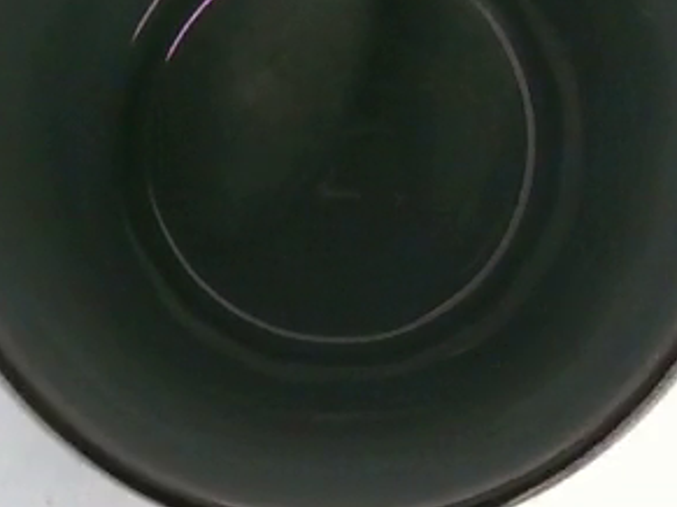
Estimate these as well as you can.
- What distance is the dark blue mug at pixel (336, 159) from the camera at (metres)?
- ~0.128 metres
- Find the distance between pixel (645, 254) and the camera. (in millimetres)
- ~99 millimetres
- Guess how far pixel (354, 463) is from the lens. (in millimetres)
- ~102 millimetres
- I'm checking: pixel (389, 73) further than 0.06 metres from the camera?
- Yes
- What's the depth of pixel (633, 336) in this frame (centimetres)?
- ~9.5 centimetres
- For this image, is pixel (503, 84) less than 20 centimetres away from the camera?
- Yes
